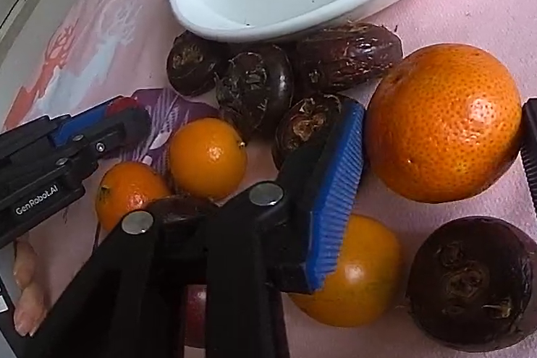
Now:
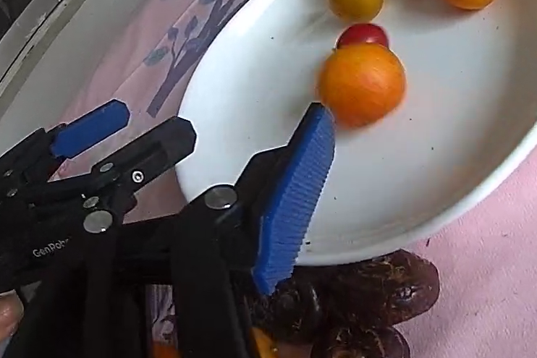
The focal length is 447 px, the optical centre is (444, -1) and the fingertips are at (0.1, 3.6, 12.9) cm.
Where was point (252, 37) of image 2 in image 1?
out of view
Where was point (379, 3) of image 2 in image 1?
out of view
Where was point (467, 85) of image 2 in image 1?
out of view
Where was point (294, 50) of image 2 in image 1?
out of view
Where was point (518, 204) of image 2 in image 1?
out of view
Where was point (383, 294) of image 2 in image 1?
[344, 42]
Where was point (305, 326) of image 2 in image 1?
[271, 106]
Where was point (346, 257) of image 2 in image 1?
[311, 17]
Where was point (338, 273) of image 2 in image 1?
[305, 36]
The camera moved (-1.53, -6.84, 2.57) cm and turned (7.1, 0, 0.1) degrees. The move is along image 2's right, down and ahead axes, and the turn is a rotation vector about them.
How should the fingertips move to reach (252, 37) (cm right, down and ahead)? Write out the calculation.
In image 1: out of view, so can't triangulate
Estimated depth: about 31.6 cm
Right of the camera: about -14.5 cm
Down from the camera: about 2.9 cm
From the fingertips = (right, down, depth) - fingertips = (-14.5, 2.9, 31.6) - (0.1, 3.6, 12.9) = (-14.6, -0.7, 18.7) cm
Between the fingers? no
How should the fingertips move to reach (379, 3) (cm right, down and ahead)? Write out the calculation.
In image 1: out of view, so can't triangulate
Estimated depth: about 28.9 cm
Right of the camera = (x - centre x) * depth / focal length = (379 - 444) * 28.9 / 447 = -4.2 cm
Down from the camera = (y - centre y) * depth / focal length = (3 - (-1)) * 28.9 / 447 = 0.3 cm
From the fingertips = (right, down, depth) - fingertips = (-4.2, 0.3, 28.9) - (0.1, 3.6, 12.9) = (-4.3, -3.3, 16.0) cm
Between the fingers? no
